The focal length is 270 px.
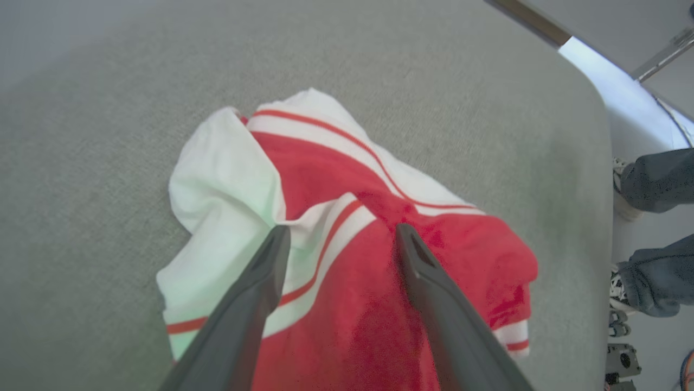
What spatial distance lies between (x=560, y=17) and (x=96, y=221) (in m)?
1.733

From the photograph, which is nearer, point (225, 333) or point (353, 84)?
point (225, 333)

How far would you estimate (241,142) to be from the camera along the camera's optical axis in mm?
136

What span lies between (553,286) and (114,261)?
293 mm

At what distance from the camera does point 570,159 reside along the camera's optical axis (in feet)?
0.876

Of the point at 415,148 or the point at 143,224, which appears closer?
the point at 143,224

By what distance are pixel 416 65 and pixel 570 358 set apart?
27.6 centimetres

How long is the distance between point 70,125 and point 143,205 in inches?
3.38

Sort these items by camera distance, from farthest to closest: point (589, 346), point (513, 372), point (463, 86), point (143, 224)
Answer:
point (463, 86)
point (589, 346)
point (143, 224)
point (513, 372)

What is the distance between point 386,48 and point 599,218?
270 millimetres

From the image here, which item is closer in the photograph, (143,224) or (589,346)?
(143,224)

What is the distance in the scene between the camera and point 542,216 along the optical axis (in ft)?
0.732

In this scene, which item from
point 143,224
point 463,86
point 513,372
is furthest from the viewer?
point 463,86

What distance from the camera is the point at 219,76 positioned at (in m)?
0.208

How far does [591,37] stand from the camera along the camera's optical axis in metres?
1.156

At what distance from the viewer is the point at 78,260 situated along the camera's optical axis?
131 millimetres

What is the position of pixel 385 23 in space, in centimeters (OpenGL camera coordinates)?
(4.4, 18.3, -29.4)

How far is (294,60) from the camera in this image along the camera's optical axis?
0.233 metres

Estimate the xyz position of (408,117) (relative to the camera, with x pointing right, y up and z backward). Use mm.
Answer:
(54, 60, -227)

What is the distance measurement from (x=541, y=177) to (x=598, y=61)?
61.62 inches

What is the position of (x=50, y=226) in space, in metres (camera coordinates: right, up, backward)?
(-0.161, -0.022, -0.136)

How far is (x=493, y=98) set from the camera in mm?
275

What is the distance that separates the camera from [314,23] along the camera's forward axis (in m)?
0.267
